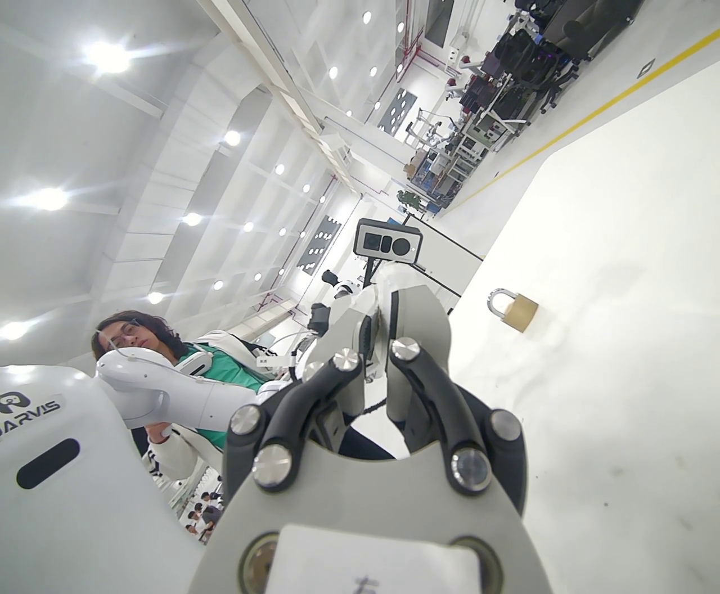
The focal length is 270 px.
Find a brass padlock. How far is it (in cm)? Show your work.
Pixel: (519, 309)
Edge pixels: (502, 321), (518, 293)
Span in pixels = sqrt((518 - 502)**2 + (321 - 293)**2) = 32 px
True span ~ 4.2 cm
Depth = focal length * true span / span in pixels = 270 * 4.2 / 32 = 35.4 cm
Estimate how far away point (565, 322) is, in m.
0.289
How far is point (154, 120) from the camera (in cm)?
255.5
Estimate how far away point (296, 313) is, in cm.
657.9
